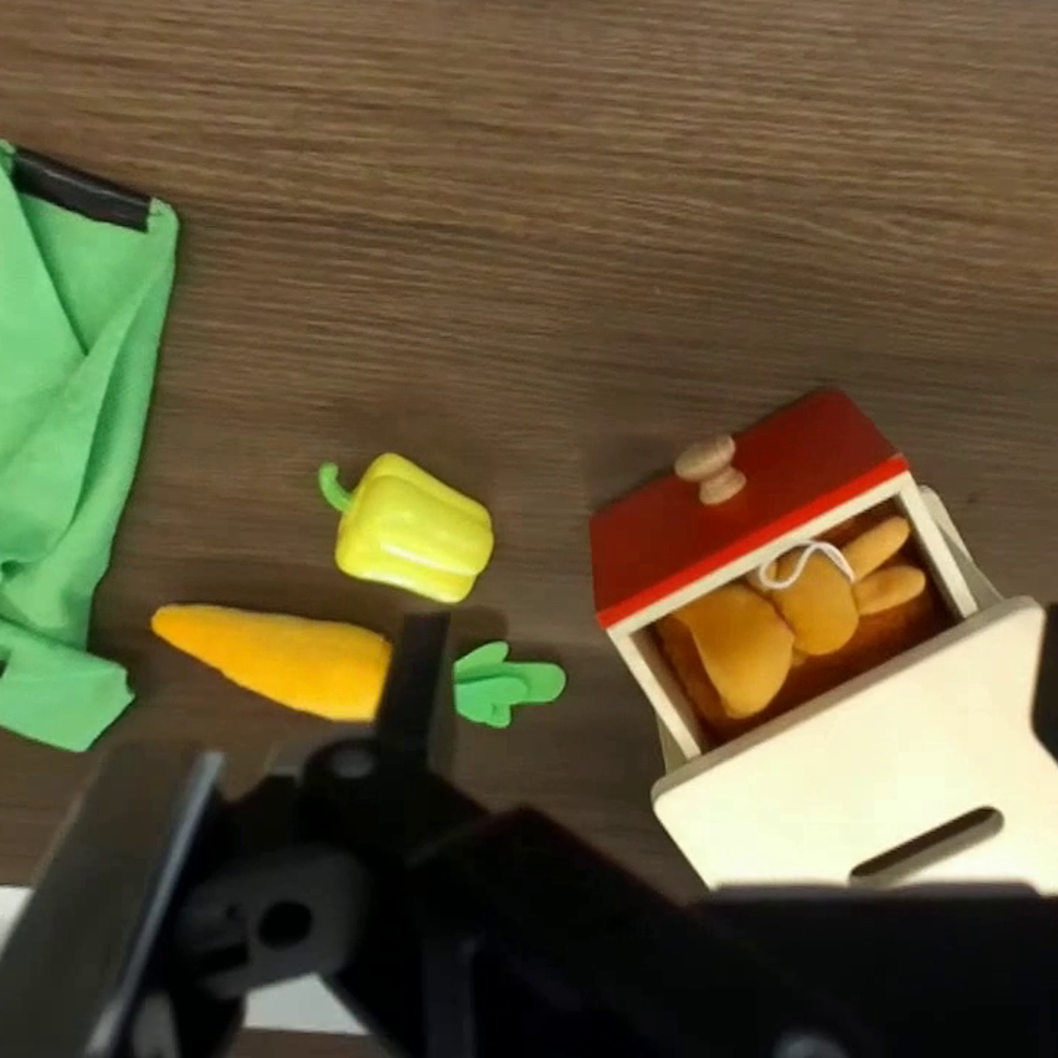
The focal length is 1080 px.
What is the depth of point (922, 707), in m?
0.37
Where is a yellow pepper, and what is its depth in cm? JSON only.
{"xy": [416, 525], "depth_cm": 43.0}
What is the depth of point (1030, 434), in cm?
45.4
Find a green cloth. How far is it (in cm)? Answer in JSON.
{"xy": [27, 425], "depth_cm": 43.8}
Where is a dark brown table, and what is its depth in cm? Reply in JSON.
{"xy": [657, 221], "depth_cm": 41.5}
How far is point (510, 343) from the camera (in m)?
0.43
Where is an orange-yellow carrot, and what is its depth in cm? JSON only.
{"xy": [275, 654], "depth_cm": 46.1}
